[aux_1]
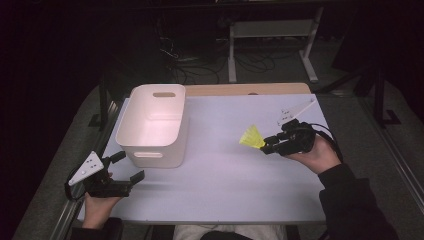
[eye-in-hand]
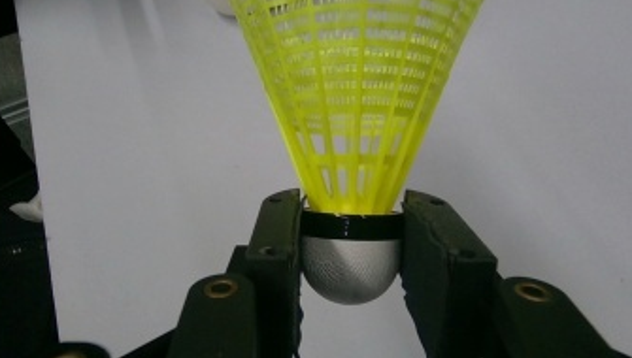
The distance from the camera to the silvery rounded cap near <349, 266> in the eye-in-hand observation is 8.6 centimeters.
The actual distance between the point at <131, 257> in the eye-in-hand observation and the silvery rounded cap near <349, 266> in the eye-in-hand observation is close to 20.6 centimeters.
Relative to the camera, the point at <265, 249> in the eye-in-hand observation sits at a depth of 7.5 centimeters.
